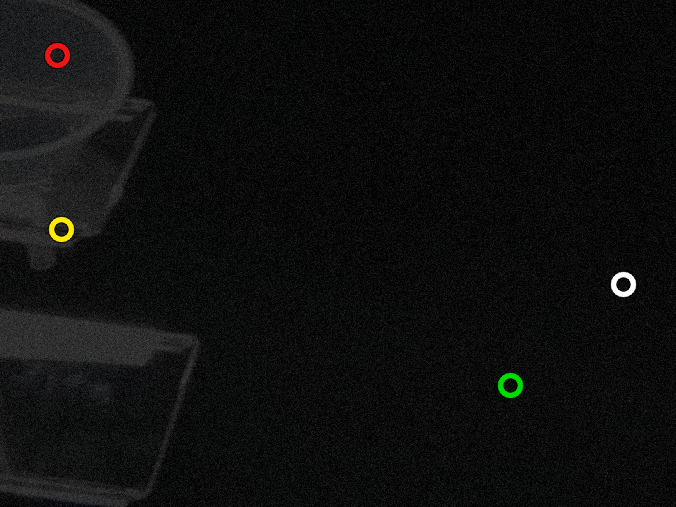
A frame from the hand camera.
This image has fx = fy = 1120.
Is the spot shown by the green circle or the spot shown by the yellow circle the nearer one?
spot shown by the yellow circle
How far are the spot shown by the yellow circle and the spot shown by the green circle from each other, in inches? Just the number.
10.3
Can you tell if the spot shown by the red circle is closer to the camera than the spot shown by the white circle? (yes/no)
yes
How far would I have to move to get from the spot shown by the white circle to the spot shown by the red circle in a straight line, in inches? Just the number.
13.3
